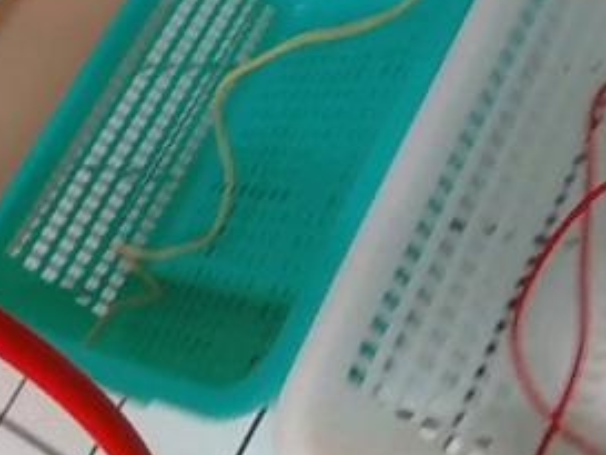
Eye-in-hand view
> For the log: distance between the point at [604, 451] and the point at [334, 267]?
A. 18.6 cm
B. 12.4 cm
B
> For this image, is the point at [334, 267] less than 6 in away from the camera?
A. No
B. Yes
A
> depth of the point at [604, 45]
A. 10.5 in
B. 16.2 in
B
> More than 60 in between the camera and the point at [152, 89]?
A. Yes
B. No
B
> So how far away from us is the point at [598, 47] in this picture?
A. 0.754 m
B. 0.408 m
B
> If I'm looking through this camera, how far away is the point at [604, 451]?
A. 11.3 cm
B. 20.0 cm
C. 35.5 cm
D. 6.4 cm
C
